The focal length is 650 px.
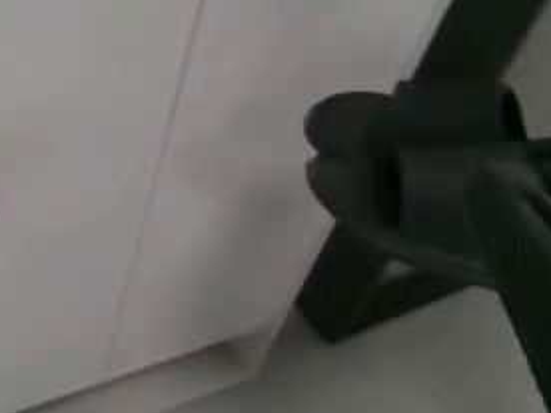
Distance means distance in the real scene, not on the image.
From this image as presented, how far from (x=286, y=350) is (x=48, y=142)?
1.868ft

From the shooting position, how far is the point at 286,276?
1.914 ft

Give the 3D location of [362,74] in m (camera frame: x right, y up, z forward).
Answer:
(0.057, 0.090, 0.453)

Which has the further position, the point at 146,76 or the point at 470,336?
the point at 470,336

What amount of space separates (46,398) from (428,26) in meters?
0.39

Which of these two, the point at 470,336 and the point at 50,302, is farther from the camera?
the point at 470,336

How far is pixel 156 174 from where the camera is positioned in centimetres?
37.7

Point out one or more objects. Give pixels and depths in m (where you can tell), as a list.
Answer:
- black slippers [366,156]
- cabinet [36,76]: 0.277 m

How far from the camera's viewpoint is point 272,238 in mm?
520

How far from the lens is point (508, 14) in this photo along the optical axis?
49.5 centimetres

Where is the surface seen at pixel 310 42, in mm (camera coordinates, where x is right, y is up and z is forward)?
(19, 98, 394)

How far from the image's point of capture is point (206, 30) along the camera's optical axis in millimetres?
331

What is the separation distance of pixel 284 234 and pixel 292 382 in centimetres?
32.7

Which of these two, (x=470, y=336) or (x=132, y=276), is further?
(x=470, y=336)

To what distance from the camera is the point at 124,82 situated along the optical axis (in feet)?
1.04

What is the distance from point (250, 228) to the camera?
48.6 cm

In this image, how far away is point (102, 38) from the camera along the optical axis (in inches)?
11.38

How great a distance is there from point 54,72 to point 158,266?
0.19 m
